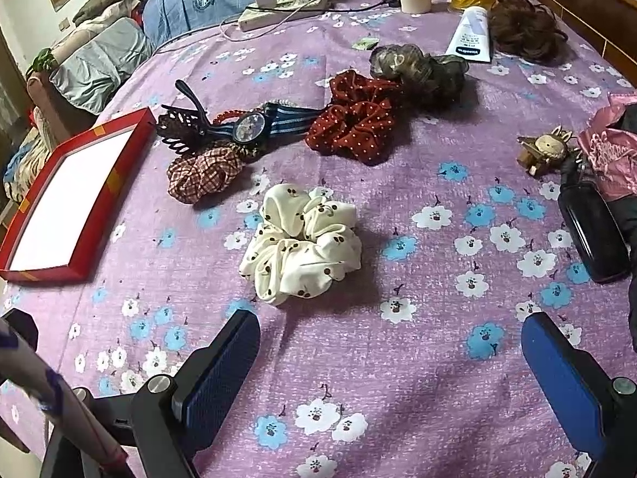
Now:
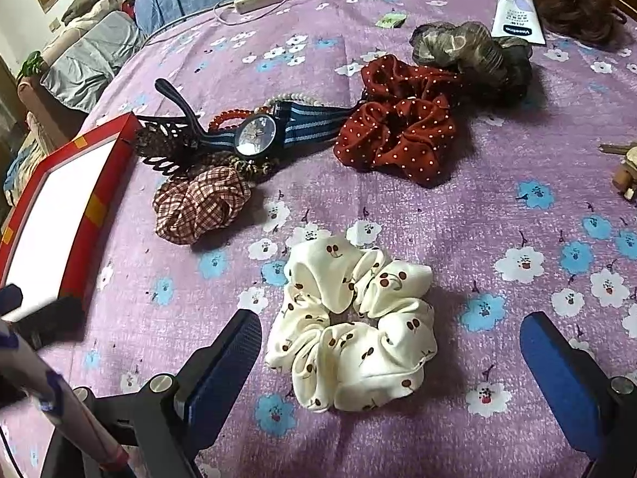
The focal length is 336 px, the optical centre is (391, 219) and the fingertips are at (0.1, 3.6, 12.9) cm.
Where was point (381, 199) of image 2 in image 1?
[336, 173]
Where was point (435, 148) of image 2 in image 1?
[376, 136]
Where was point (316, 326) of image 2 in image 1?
[276, 244]
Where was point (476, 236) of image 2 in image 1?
[401, 198]
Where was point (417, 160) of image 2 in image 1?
[362, 144]
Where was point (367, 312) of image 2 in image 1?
[310, 233]
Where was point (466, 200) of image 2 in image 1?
[396, 173]
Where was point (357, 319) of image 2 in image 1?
[304, 239]
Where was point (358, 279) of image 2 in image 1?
[306, 212]
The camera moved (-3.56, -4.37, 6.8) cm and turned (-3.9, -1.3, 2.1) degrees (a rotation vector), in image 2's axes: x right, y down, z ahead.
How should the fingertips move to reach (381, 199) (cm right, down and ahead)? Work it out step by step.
Same point in image 1: (336, 173)
Lens distortion: small
Corrected for the turn = (336, 173) rotated by (3.9, 1.3, -2.1) degrees = (341, 152)
Parallax in y = 152 - 199 = -47 px
Pixels from centre = 152 - 219 = -67 px
Depth = (focal length × move down - pixels from centre × move ahead) / parallax = (336 × (-4.37) - (-67) × 6.8) / (-47) = (-1468.32 - (-455.6)) / (-47) = -1012.72 / (-47) = 21.5 cm
Right of the camera = (x - centre x) × depth / focal length = (381 - 391) × 21.5 / 336 = -0.6 cm
Down from the camera = (y - centre y) × depth / focal length = (199 - 219) × 21.5 / 336 = -1.3 cm
From the fingertips = (right, down, depth) - fingertips = (-0.6, -1.3, 21.5) - (0.1, 3.6, 12.9) = (-0.7, -4.9, 8.6) cm
Is that point where the fingertips would close? no
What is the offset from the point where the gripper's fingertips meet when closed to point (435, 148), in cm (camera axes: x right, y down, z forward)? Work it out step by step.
Same point in image 1: (376, 136)
Lens distortion: small
Corrected for the turn = (376, 136) rotated by (3.9, 1.3, -2.1) degrees = (380, 112)
Parallax in x = 380 - 435 = -55 px
Pixels from centre = 380 - 391 = -11 px
Depth = (focal length × move right - pixels from centre × move ahead) / parallax = (336 × (-3.56) - (-11) × 6.8) / (-55) = (-1196.16 - (-74.8)) / (-55) = -1121.36 / (-55) = 20.4 cm
Right of the camera = (x - centre x) × depth / focal length = (435 - 391) × 20.4 / 336 = 2.7 cm
Down from the camera = (y - centre y) × depth / focal length = (148 - 219) × 20.4 / 336 = -4.3 cm
From the fingertips = (right, down, depth) - fingertips = (2.7, -4.3, 20.4) - (0.1, 3.6, 12.9) = (2.6, -7.9, 7.5) cm
Is that point where the fingertips would close? no
